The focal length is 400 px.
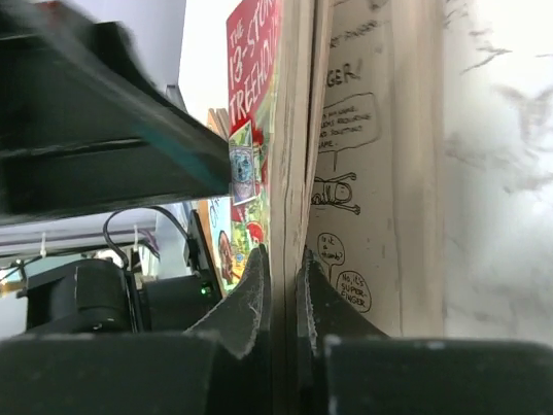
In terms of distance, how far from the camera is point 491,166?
0.380ft

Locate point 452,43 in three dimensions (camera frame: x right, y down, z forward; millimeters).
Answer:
(56, -52, 124)

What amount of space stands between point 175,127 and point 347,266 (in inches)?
3.42

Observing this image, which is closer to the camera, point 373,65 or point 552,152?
point 552,152

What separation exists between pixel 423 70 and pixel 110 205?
12.0 centimetres

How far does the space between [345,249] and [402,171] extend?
41mm

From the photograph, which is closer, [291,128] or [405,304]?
[291,128]

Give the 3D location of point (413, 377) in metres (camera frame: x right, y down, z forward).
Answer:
(0.011, 0.013, 0.031)

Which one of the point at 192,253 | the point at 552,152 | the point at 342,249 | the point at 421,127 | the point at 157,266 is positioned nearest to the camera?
the point at 552,152

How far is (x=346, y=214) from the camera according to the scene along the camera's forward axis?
0.539 feet

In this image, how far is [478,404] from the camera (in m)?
0.030

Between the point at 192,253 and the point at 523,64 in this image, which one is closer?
the point at 523,64

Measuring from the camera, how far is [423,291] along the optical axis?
0.142 meters

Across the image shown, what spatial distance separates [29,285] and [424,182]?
1.071 feet

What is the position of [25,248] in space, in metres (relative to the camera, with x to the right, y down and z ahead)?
(-0.405, 0.066, 0.660)

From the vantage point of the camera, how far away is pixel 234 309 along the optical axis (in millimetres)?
90

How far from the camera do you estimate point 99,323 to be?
304mm

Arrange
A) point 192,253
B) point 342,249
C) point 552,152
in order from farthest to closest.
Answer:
point 192,253
point 342,249
point 552,152

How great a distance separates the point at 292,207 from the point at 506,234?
0.204ft

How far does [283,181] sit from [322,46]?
0.041m

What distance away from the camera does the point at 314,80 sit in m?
0.118

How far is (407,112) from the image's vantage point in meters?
0.140

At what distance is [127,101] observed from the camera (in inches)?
5.64
